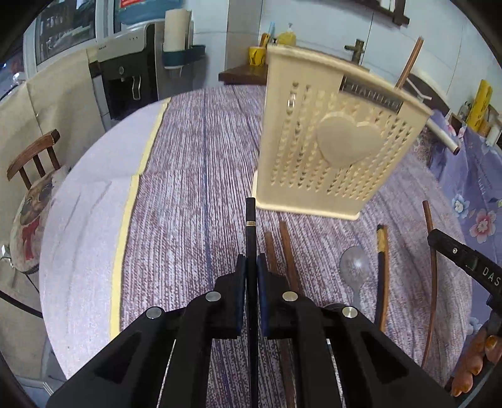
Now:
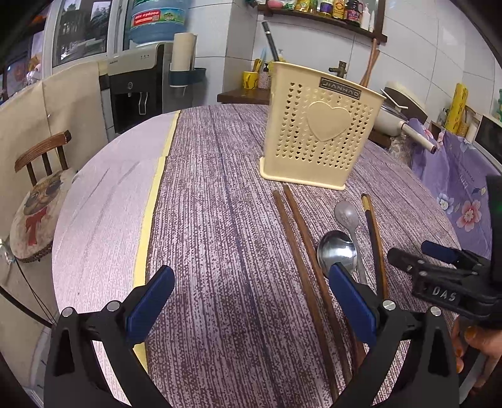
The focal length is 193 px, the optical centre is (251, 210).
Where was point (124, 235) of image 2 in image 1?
[96, 289]
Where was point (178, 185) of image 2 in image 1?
[149, 220]
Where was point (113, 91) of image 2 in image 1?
[105, 77]
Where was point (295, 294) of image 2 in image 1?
[271, 372]
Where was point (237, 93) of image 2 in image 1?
[242, 70]
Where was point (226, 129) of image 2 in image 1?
[219, 125]
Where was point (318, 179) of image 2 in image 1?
[326, 209]
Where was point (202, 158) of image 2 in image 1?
[182, 175]
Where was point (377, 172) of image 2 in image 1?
[398, 184]
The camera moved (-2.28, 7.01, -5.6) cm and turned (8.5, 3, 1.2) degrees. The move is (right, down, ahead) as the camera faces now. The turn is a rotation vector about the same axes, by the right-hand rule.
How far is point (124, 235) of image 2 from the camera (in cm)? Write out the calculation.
In image 1: (96, 289)
Lens distortion: too large to triangulate
Depth ≈ 16.1 cm
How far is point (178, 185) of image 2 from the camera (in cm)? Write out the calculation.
In image 1: (149, 220)
Lens distortion: too large to triangulate
Depth ≈ 22.6 cm
